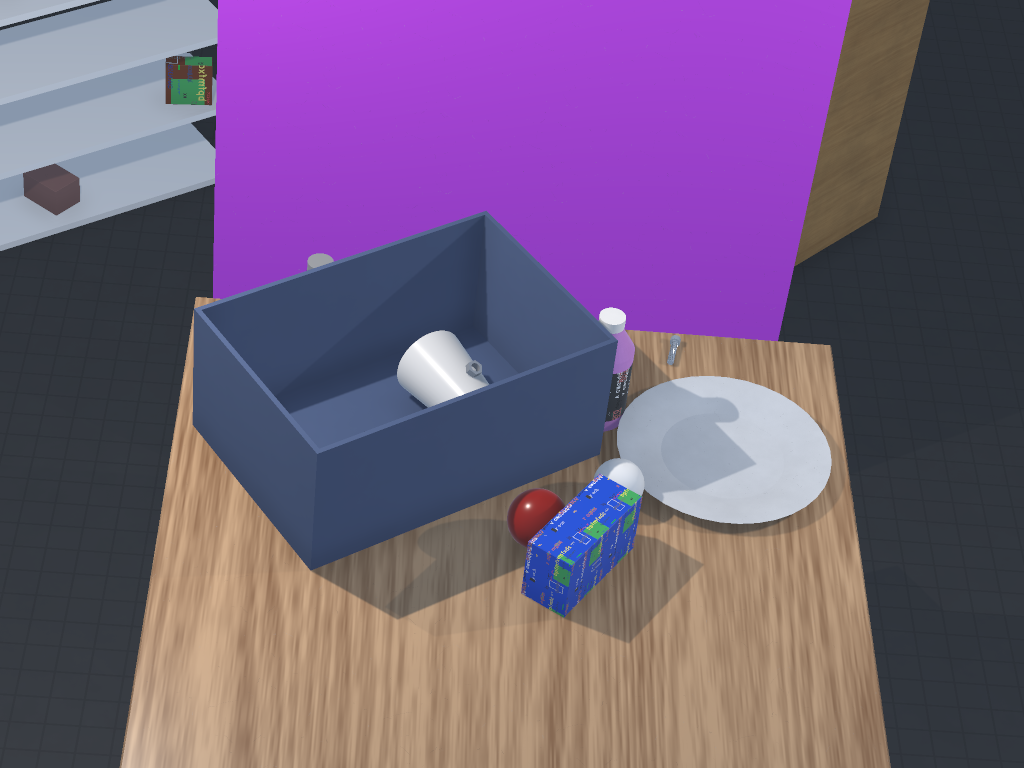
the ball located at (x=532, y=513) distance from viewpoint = 262 centimetres.
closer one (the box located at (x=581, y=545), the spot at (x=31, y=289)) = The box located at (x=581, y=545).
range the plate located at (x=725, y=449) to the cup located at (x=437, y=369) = 34 centimetres.
